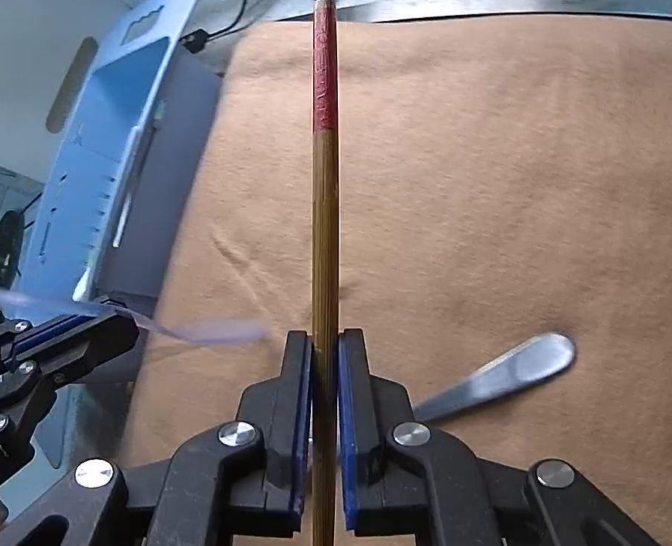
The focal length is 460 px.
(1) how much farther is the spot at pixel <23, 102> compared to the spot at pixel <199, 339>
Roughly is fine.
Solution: Approx. 20 cm.
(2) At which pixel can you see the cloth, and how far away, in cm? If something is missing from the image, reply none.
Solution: <583, 191>, 17 cm
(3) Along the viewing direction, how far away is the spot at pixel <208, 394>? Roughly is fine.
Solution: Approx. 26 cm.
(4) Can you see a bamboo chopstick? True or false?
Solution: True.
